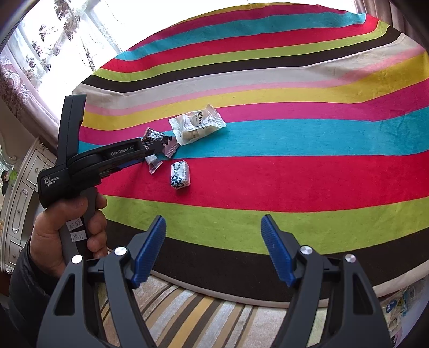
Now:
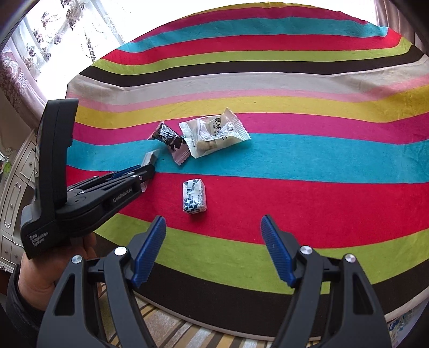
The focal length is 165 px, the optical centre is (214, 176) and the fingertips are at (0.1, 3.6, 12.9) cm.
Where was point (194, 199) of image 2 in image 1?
[179, 176]
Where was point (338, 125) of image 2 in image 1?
[308, 108]
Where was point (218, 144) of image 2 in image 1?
[200, 133]
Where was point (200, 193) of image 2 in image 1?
[183, 171]
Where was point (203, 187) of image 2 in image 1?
[187, 167]
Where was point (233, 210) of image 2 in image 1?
[210, 183]
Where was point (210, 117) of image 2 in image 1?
[194, 112]
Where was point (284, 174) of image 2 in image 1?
[253, 152]
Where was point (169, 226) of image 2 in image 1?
[161, 201]
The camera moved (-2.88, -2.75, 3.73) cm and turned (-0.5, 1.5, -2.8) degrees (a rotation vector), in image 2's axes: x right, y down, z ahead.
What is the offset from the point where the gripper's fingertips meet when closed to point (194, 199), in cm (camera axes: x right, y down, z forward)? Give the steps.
In image 1: (179, 176)
Lens distortion: small
With the camera's turn undone = (179, 176) rotated by (0.5, -1.5, 2.8) degrees = (175, 173)
Disparity in y = 173 - 199 = -26 px
Pixels from centre = 173 - 176 = -3 px
Depth = (focal length · move down - pixels from centre · move ahead) / disparity = (165 · (-2.75) - (-3) · 3.73) / (-26) = (-453.75 - (-11.19)) / (-26) = -442.56 / (-26) = 17.0 cm
Right of the camera = (x - centre x) · depth / focal length = (194 - 214) · 17.0 / 165 = -2.1 cm
Down from the camera = (y - centre y) · depth / focal length = (199 - 176) · 17.0 / 165 = 2.4 cm
From the fingertips = (right, down, depth) - fingertips = (-2.1, 2.4, 17.0) - (0.1, 3.6, 12.9) = (-2.2, -1.2, 4.1) cm
If I closed now, would that point be between the fingertips? no
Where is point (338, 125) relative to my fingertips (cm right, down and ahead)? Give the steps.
In image 1: (308, 108)
Lens distortion: too large to triangulate
Estimated depth ≈ 17.4 cm
Right of the camera ≈ 17.2 cm
Down from the camera ≈ -7.0 cm
From the fingertips = (right, down, depth) - fingertips = (17.2, -7.0, 17.4) - (0.1, 3.6, 12.9) = (17.1, -10.6, 4.5) cm
If I closed now, would that point be between the fingertips? no
